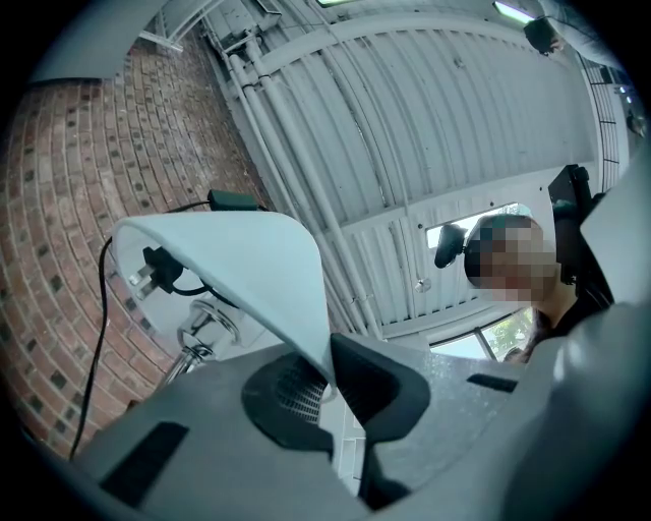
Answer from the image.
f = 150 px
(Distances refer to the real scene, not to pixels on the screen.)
Kindly provide the distance between point column 327, row 210 and point column 416, row 294. A rough figure will do. approximately 6 feet
Point column 423, row 176 to point column 251, row 139, how far? A rough figure will do. approximately 6 feet
So how far away from us is point column 251, row 139 in this picture? A rough figure will do. approximately 3 feet
What's the depth to point column 423, row 176? A rough figure will do. approximately 4 feet
Work out which of point column 327, row 210 and point column 193, row 194 is closer to the camera. point column 193, row 194
What's the depth to point column 321, row 243? A rough figure will do. approximately 5 feet
How far away does point column 416, row 294 sit from the point where this was shot? A rough figure will do. approximately 7 feet
